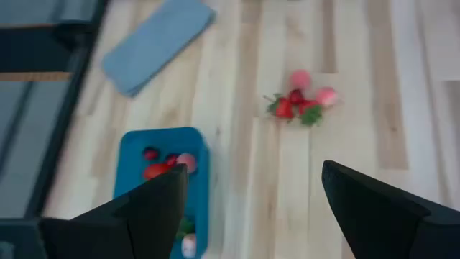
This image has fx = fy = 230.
Input: left or right for the red strawberry near (296, 96)
Output: right
Input: Along the approach vector, what's the offset from the TCP to the red strawberry near (296, 96)? Report lengths in millimetres.
Output: 263 mm
